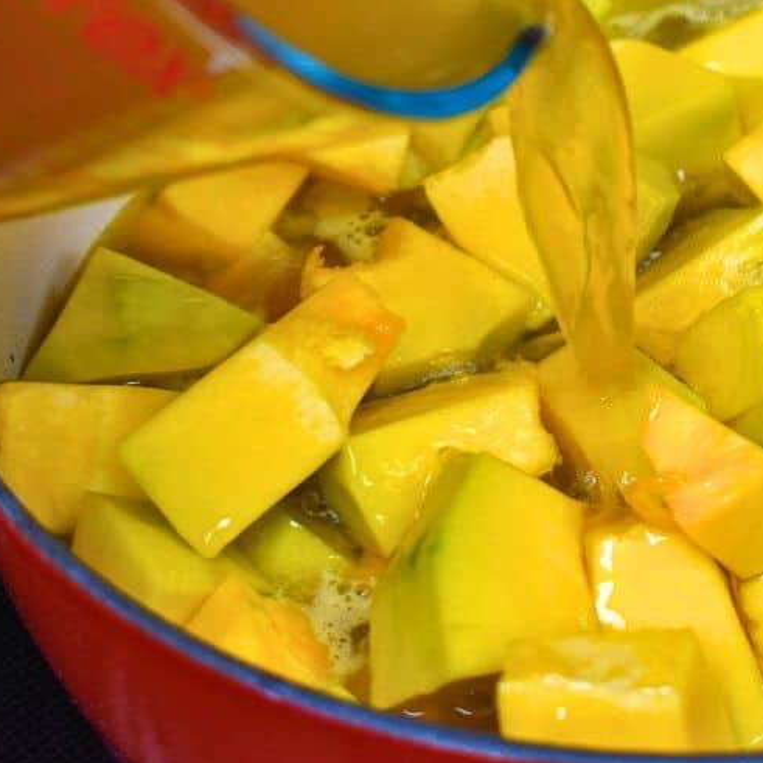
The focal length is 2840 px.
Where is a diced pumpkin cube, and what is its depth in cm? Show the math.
Location: (261, 415)
Opposite edges: (165, 513), (378, 303)
Size in the image = sqrt((378 - 165)^2 + (513 - 303)^2) = 299 px
True size: about 5.7 cm
Depth = focal length * true size / size in the image = 2840 * 5.7 / 299 = 54.1 cm
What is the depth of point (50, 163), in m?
0.447
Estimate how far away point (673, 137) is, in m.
0.635
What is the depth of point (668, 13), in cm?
69.5
